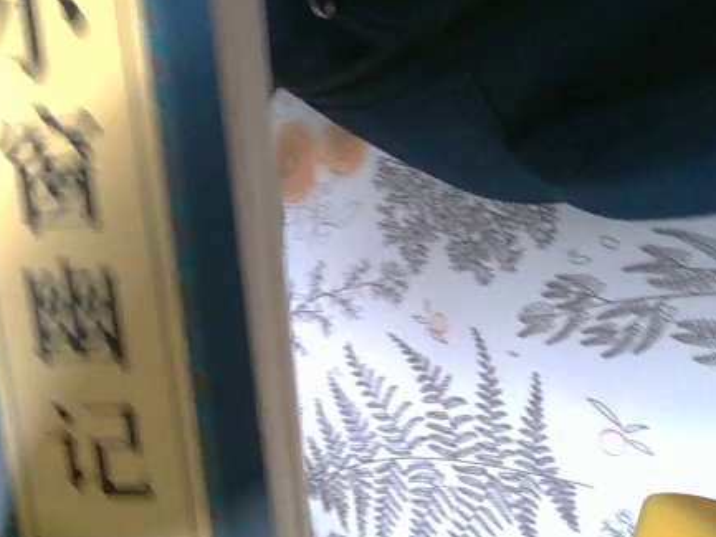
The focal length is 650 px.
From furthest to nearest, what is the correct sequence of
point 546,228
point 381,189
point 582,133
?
1. point 381,189
2. point 546,228
3. point 582,133

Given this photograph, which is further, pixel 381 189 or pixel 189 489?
pixel 381 189

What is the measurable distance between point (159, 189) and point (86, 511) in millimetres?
49

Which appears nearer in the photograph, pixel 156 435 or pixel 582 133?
pixel 156 435

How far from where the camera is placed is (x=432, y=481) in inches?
9.74

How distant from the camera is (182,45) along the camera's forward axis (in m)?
0.075

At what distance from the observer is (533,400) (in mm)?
211

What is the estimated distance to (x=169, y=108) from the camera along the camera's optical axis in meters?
0.076

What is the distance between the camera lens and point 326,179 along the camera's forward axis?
29.0cm

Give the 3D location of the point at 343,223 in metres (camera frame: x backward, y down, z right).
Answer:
(-0.282, -0.019, -0.007)

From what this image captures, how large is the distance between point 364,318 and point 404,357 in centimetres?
2.8

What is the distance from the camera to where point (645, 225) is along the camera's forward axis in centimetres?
18.1

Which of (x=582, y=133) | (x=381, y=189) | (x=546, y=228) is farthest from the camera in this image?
(x=381, y=189)

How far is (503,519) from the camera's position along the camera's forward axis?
22.2 centimetres

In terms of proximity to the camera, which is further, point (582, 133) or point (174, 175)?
point (582, 133)

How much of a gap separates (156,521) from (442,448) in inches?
6.61

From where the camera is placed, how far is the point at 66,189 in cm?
8.0

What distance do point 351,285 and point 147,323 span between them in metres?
0.199

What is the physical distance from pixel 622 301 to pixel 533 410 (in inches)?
1.86

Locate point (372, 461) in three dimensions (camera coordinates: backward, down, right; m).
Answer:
(-0.274, 0.082, 0.006)

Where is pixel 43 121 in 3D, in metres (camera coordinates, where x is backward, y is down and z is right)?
(-0.079, -0.019, -0.040)

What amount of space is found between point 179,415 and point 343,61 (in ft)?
0.465

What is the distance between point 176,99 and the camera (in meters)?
0.076
